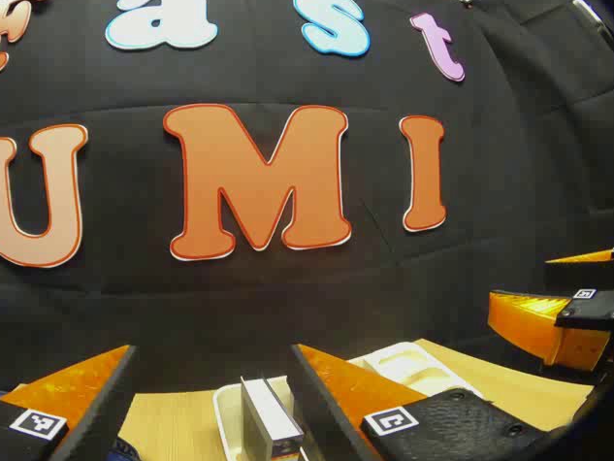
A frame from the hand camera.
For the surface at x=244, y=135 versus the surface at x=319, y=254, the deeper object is the surface at x=319, y=254.
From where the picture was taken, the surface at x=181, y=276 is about 57.1 centimeters away.
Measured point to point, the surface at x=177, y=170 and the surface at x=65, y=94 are 31.1 centimeters apart.
